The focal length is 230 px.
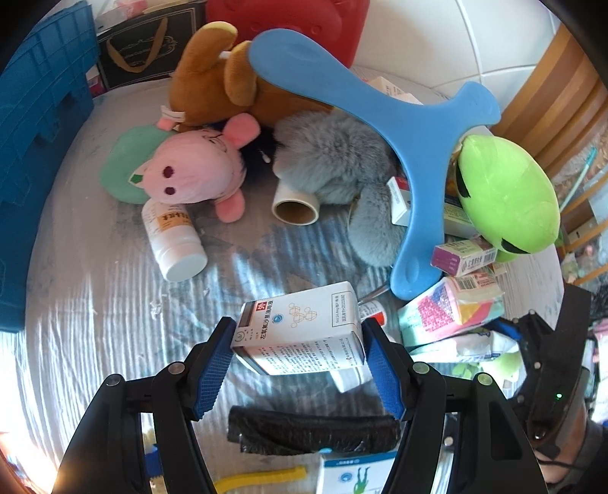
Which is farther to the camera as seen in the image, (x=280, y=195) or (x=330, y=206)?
(x=330, y=206)

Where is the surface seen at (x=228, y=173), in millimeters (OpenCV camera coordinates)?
(-59, -72, 179)

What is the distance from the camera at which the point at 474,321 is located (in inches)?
5.62

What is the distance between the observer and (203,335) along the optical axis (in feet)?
0.632

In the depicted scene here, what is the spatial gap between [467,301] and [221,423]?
0.231m

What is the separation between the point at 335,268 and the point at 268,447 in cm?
17.6

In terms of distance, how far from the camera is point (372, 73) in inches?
17.04

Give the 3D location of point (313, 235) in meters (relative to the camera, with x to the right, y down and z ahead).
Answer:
(0.015, -0.025, 0.241)

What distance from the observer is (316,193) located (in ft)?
0.683

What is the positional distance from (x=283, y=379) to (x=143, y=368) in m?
0.136

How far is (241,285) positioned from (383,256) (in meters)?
0.134

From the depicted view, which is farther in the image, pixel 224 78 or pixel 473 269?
pixel 473 269

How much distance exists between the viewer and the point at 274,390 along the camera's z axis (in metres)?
0.184

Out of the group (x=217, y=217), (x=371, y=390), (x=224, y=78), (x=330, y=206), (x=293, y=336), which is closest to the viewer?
(x=293, y=336)

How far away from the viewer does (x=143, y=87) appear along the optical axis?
1.056 feet

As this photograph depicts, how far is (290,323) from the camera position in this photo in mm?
102

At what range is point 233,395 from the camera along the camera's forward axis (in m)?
0.177
